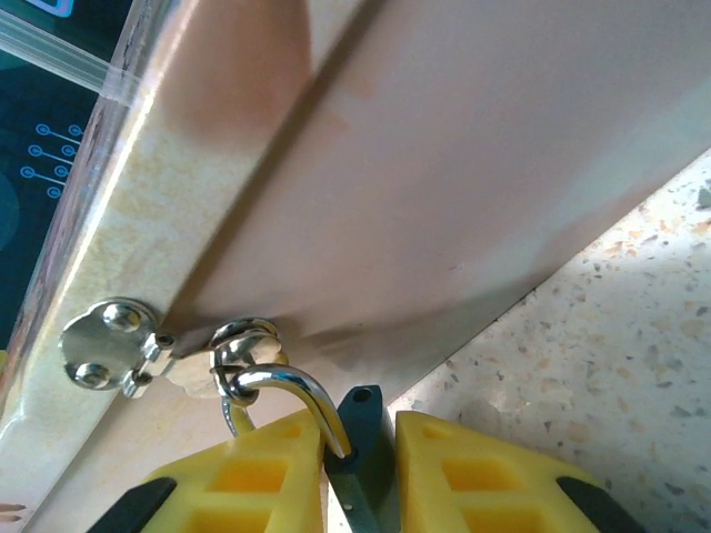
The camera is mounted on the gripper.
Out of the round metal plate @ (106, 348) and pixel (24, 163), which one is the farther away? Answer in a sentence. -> From the camera's viewpoint, the farther of the round metal plate @ (106, 348) and pixel (24, 163) is pixel (24, 163).
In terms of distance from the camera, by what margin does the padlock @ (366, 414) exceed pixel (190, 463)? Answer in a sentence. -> The distance from the camera to the padlock @ (366, 414) exceeds that to pixel (190, 463) by 23 millimeters.
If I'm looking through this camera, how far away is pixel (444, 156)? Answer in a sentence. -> Judging by eye, pixel (444, 156) is 72 millimeters from the camera.
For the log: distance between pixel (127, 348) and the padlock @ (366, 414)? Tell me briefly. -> Pixel (127, 348) and the padlock @ (366, 414) are 48 millimeters apart.
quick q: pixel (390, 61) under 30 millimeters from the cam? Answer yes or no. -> No.
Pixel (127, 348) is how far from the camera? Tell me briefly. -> The z-distance from the camera to pixel (127, 348) is 74 millimeters.
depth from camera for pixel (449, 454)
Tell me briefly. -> Pixel (449, 454) lies at roughly 71 millimeters from the camera.
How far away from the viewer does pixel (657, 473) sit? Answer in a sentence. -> Relative to the camera, pixel (657, 473) sits at a depth of 72 millimeters.
